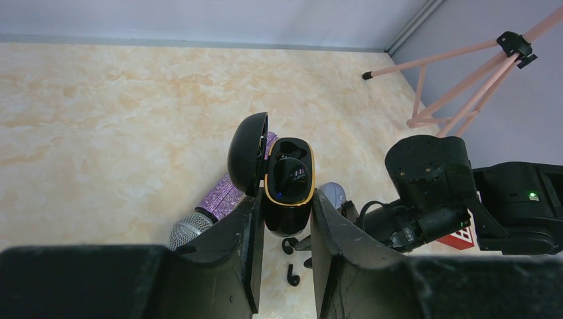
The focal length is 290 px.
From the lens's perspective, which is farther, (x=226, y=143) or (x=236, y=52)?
(x=236, y=52)

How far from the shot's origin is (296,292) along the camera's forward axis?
0.402 meters

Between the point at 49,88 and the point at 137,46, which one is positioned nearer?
the point at 49,88

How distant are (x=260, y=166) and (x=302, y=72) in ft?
1.884

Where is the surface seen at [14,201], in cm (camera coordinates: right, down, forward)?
(-29.7, 4.5, 31.0)

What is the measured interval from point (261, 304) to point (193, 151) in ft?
0.780

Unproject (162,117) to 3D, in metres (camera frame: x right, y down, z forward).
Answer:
(-0.191, -0.065, 0.442)

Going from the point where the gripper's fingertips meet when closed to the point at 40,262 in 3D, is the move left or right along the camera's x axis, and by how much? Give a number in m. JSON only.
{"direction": "left", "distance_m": 0.029}

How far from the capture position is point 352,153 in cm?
59.8

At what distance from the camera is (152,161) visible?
401mm

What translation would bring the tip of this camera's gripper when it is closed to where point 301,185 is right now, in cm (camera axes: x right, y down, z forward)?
(0.7, -0.8, -2.6)

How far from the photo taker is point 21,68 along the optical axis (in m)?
0.382

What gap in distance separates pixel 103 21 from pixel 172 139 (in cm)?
22.9

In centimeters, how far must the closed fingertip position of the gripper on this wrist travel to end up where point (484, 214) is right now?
21.6

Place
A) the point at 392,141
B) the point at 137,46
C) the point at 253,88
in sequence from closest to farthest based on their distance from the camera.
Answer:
the point at 137,46, the point at 253,88, the point at 392,141

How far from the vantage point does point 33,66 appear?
1.278ft

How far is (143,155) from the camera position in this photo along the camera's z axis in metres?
0.398

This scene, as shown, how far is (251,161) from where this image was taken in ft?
0.390

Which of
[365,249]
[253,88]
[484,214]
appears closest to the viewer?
[365,249]

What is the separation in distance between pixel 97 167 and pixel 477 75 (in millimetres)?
676

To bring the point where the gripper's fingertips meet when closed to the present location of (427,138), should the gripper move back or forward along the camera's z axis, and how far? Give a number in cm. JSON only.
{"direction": "forward", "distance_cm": 12.3}

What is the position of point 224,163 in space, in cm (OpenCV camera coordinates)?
(-9.7, 0.6, 45.1)

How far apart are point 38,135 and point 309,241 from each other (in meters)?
0.368

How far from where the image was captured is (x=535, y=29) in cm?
49.1

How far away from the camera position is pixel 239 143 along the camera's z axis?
0.124m

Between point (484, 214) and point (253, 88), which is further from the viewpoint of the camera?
point (253, 88)

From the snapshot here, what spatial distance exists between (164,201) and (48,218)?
0.404 feet
